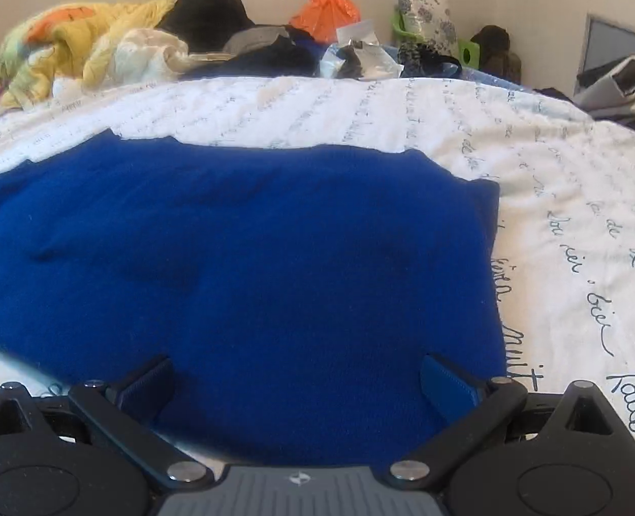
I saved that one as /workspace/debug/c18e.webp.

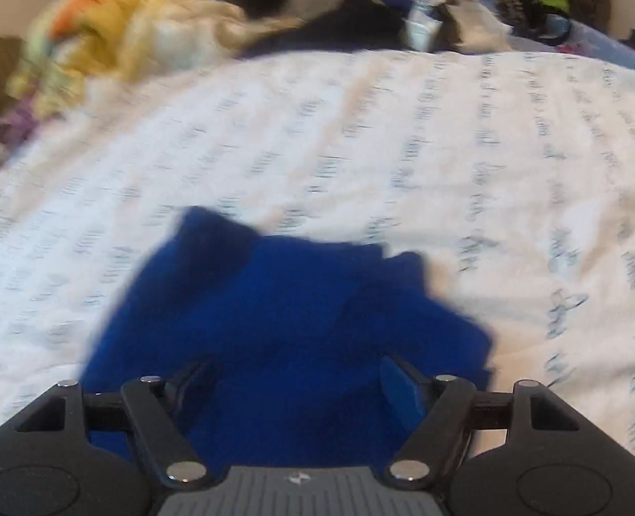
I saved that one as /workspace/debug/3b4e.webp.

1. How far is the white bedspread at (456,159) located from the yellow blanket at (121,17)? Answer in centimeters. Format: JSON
{"result_cm": 81.3}
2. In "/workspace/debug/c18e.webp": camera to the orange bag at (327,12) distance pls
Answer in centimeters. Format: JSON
{"result_cm": 134.9}
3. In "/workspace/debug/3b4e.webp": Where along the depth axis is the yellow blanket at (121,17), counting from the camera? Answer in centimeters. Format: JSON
{"result_cm": 66.2}
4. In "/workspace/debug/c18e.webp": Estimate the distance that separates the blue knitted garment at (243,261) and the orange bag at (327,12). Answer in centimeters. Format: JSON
{"result_cm": 154.9}
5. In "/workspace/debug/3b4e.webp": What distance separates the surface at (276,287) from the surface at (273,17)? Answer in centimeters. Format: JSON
{"result_cm": 72.0}
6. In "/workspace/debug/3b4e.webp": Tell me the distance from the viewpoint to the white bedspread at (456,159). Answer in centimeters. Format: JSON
{"result_cm": 31.2}
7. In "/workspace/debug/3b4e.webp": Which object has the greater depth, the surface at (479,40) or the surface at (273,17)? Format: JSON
{"result": "surface at (273,17)"}
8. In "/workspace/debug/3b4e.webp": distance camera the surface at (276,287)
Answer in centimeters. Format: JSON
{"result_cm": 21.6}
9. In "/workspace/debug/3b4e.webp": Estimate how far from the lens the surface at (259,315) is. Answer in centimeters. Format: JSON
{"result_cm": 20.3}
